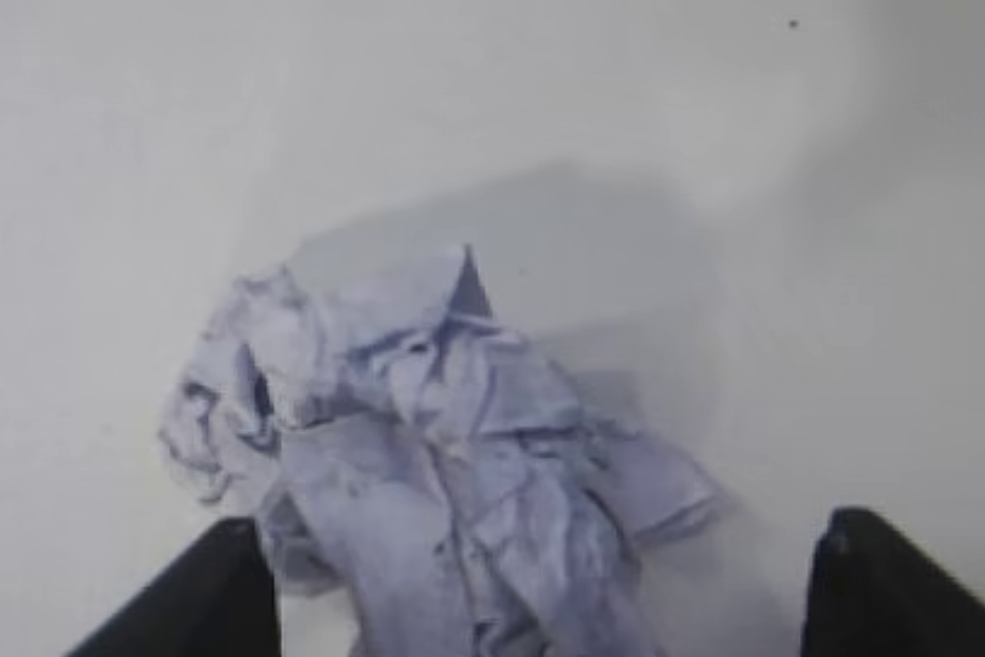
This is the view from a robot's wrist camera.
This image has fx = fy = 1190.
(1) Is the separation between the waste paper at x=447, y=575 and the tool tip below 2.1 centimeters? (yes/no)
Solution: Yes
